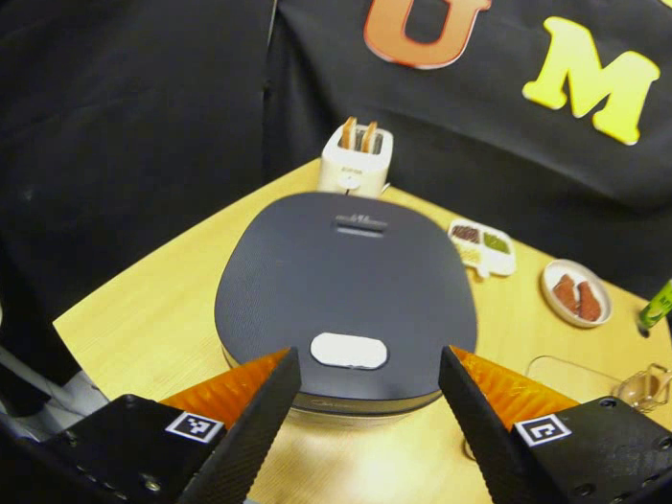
[request] how about the divided white dish @ [484, 245], is it farther than 900 millimeters from the camera
[reply] no
[request] how about point [469, 204], is it farther than 300 millimeters from the camera
[reply] yes
[request] how about the dark grey rice cooker @ [346, 288], is it farther than 120 millimeters from the camera
[reply] yes
[request] how about the wooden table @ [152, 328], is it farther than 160 millimeters from the camera
[reply] yes
[request] how about point [248, 32], is it farther than 1400 millimeters from the camera
[reply] no
[request] how about the white toaster @ [357, 157], is it farther than 600 millimeters from the camera
[reply] no
[request] In this picture, how far from the camera is point [449, 451]? No need to be exact. Answer in a sentence.
[reply] Point [449, 451] sits about 261 millimeters away.
[request] Quick one: depth of point [565, 360]? No need to be exact. Answer in a sentence.
[reply] It's about 358 millimeters away.
